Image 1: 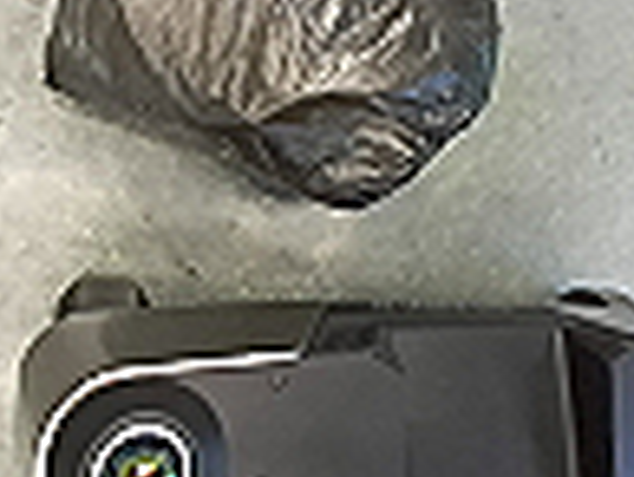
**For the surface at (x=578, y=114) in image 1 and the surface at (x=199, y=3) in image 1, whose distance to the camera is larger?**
The surface at (x=578, y=114) in image 1

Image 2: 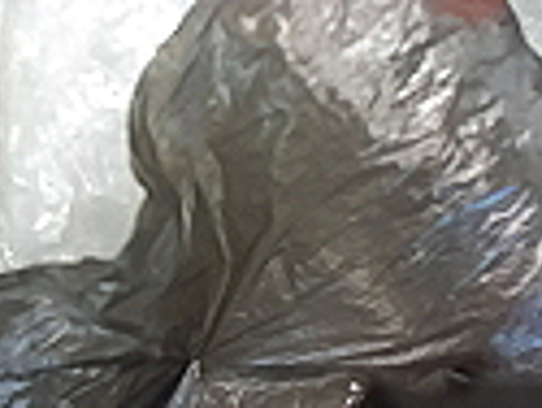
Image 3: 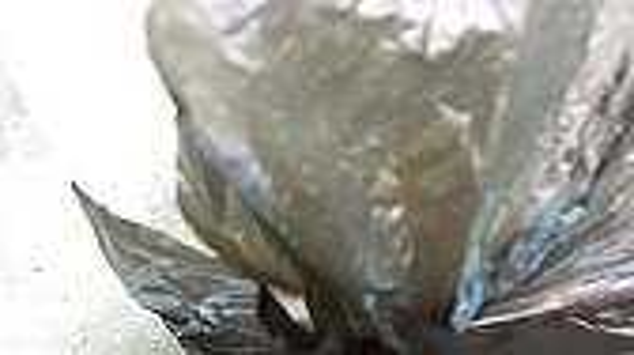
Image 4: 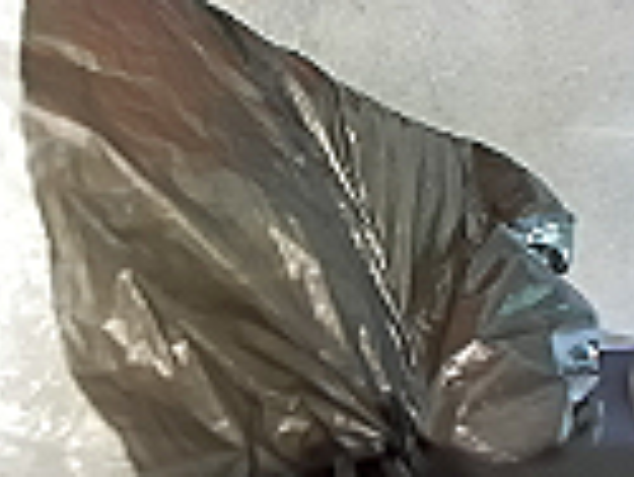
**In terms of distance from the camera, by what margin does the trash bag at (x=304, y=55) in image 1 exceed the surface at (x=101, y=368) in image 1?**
Roughly 7.6 cm

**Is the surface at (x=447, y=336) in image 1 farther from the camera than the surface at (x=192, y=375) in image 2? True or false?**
True

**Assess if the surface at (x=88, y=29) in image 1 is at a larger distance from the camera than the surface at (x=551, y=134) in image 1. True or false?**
False

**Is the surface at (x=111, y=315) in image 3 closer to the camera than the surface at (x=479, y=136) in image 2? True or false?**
False

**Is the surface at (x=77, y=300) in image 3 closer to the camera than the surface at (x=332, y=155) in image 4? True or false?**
False

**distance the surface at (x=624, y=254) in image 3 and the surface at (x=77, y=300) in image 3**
Roughly 28.3 cm

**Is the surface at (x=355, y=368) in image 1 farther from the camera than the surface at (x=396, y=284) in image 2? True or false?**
True

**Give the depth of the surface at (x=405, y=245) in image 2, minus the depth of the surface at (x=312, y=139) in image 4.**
-2.7 cm

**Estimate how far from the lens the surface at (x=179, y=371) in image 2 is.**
Roughly 11.3 cm

